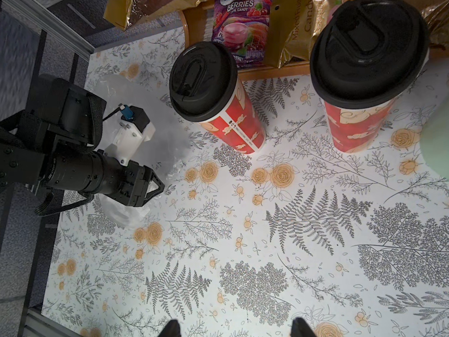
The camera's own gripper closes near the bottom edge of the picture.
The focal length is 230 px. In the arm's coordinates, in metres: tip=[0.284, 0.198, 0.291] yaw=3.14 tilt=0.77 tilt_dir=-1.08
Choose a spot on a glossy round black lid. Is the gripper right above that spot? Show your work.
Glossy round black lid: at (204, 70)
Going straight down, the gripper lands at: (311, 273)
Offset right in the picture ≈ -0.079 m
Offset up in the picture ≈ 0.213 m
Picture right, in the arm's axes = (cos(yaw), sin(yaw)) = (cos(3.14), sin(3.14)) = (-1.000, 0.002)
Picture up, in the arm's axes = (-sin(yaw), cos(yaw)) = (-0.002, -1.000)
Move = offset right × picture right + offset up × picture up = -0.079 × (-1.000, 0.002) + 0.213 × (-0.002, -1.000) = (0.079, -0.213) m
New position = tip + move = (0.284, 0.198) + (0.079, -0.213) = (0.363, -0.015) m
Distance to move = √(0.079² + (-0.213)²) = 0.227 m
Lined up (within 0.02 m)? 0.227 ≥ 0.02, so no
